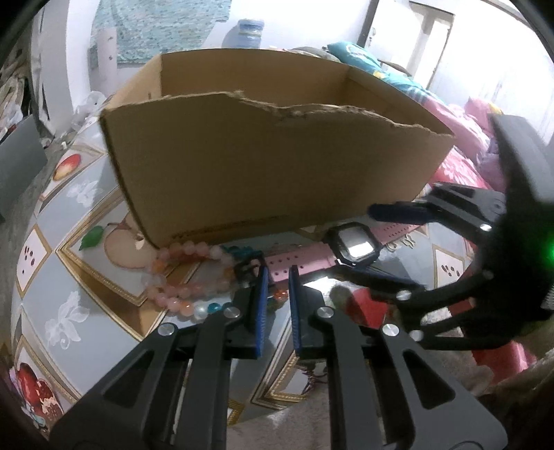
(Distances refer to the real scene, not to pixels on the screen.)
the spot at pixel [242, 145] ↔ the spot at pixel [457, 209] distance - 158 millimetres
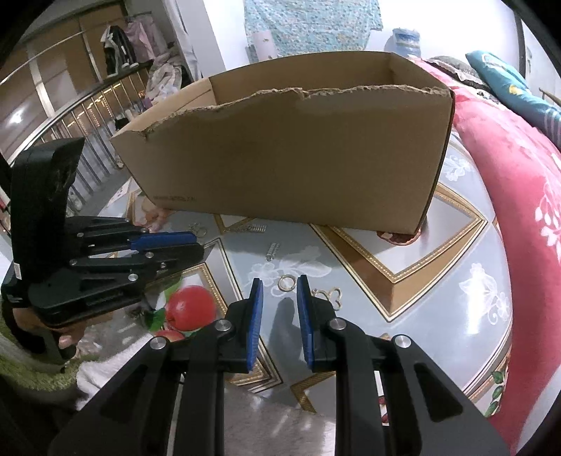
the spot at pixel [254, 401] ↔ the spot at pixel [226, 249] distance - 122 millimetres
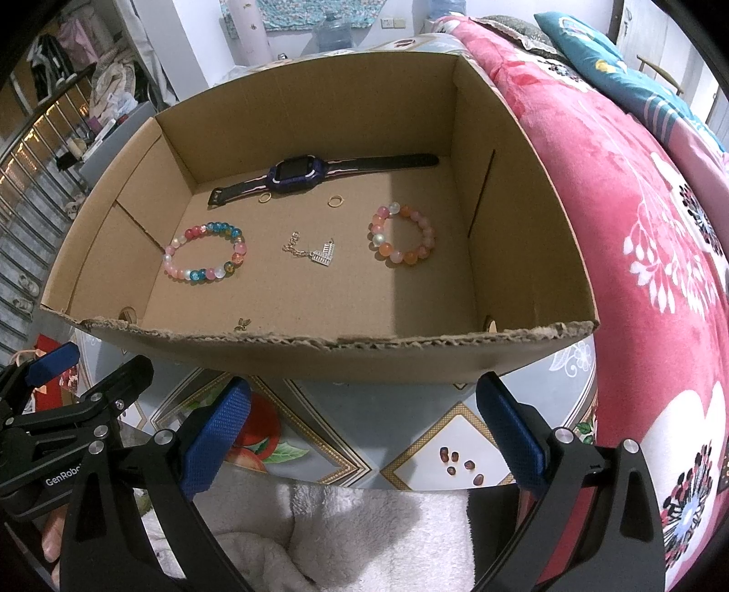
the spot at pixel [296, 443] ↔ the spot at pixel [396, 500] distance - 74 millimetres
